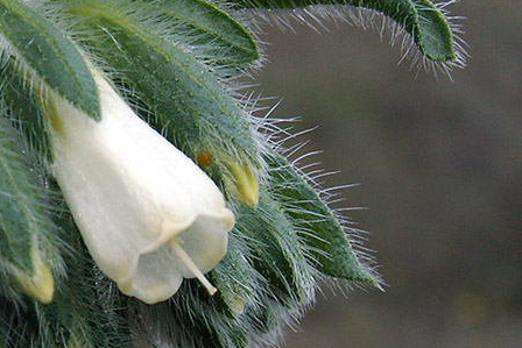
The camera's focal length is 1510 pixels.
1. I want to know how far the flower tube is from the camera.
9.9 centimetres
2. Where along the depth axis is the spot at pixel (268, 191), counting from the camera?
11.3 centimetres
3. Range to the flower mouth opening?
10.2 centimetres
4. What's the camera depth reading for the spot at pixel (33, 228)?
10.1 centimetres
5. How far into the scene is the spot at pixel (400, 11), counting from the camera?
11.2 centimetres
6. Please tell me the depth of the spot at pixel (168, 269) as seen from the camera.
10.2 centimetres
